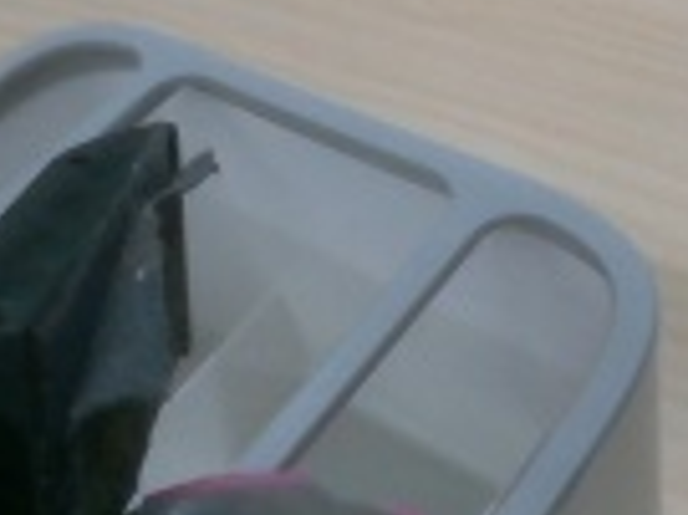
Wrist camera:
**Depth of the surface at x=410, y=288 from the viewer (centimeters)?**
Depth: 16.9 cm.

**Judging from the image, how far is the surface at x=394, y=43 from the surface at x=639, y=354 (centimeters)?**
The distance is about 25.0 cm.

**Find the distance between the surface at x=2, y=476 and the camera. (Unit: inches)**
Depth: 2.8 in.

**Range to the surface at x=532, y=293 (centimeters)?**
The depth is 18.2 cm.

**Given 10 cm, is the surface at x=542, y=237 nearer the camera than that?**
no

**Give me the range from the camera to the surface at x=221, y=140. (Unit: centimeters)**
The depth is 22.3 cm.

